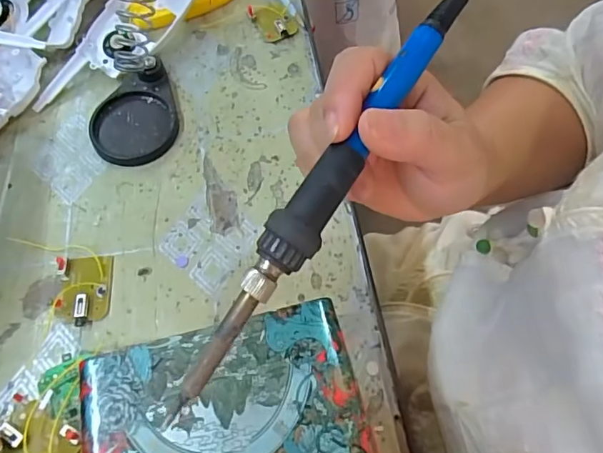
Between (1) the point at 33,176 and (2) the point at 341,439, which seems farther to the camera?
(1) the point at 33,176

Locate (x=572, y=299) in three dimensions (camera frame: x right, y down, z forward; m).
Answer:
(0.121, 0.030, 0.235)

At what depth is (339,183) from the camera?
0.626 ft

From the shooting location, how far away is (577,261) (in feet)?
0.767

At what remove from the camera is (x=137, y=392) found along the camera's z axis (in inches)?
8.71

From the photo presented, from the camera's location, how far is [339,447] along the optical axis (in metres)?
0.216

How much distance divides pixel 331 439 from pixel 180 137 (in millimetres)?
245

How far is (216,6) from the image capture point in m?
0.424

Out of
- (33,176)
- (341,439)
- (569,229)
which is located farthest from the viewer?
(33,176)

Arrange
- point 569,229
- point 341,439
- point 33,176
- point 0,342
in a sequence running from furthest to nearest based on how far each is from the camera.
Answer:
1. point 33,176
2. point 0,342
3. point 569,229
4. point 341,439

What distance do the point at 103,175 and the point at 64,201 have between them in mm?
32

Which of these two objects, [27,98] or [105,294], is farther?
[27,98]

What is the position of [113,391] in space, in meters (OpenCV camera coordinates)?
(-0.081, 0.068, 0.221)

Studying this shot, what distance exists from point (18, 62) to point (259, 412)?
1.149 ft

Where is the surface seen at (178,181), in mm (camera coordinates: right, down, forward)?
(-93, -35, 360)

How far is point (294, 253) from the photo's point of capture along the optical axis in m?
0.187

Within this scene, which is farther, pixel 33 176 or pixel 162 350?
pixel 33 176

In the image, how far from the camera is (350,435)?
0.219 m

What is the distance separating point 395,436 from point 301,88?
25.4 cm

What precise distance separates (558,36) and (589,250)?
0.190 meters

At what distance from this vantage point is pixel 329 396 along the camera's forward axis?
0.223m

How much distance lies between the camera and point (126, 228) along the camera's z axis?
13.57 inches

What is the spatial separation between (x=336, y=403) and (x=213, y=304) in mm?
131
